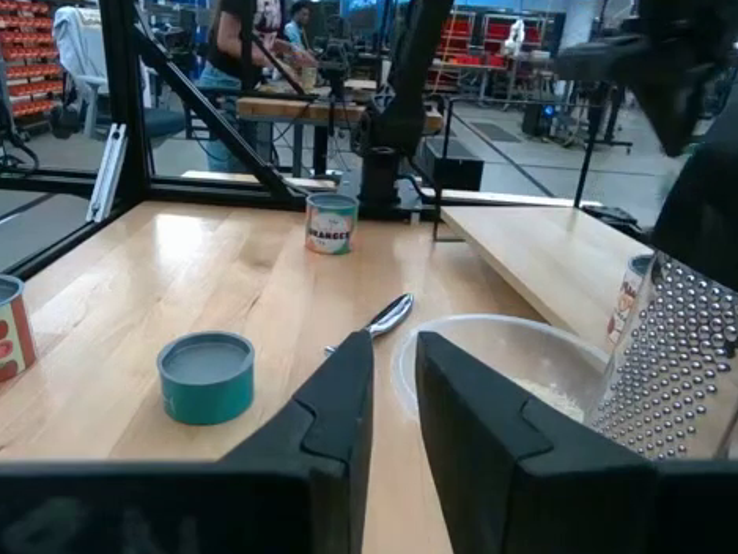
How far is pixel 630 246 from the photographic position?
1.910 ft

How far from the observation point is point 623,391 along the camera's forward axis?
8.55 inches

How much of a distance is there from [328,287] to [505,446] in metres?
0.47

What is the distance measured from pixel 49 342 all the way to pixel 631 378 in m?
0.41

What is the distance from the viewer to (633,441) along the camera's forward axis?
214 millimetres

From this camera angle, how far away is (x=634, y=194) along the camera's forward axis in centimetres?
306.5

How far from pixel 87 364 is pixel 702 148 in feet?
1.31

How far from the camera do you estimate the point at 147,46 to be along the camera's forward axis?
676 mm

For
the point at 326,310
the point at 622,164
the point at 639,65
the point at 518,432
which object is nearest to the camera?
the point at 518,432

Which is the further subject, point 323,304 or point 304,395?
point 323,304

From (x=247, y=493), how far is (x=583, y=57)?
1.223 ft

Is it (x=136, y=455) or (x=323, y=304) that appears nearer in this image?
(x=136, y=455)

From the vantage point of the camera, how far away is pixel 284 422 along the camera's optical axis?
0.07 m

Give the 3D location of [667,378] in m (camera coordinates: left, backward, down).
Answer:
(-0.113, -0.196, 0.038)

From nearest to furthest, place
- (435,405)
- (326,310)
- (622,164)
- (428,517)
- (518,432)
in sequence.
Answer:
(518,432) < (435,405) < (428,517) < (326,310) < (622,164)

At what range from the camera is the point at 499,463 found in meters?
0.07

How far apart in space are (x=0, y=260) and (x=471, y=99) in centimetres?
380.8

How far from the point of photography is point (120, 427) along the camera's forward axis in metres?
0.32

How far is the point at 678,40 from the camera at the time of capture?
1.123 feet

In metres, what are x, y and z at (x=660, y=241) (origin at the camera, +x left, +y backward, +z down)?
(-0.105, -0.188, -0.013)

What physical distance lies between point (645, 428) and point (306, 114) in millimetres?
1793

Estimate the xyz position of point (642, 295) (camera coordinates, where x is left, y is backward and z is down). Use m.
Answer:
(-0.108, -0.205, 0.007)

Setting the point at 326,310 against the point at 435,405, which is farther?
the point at 326,310
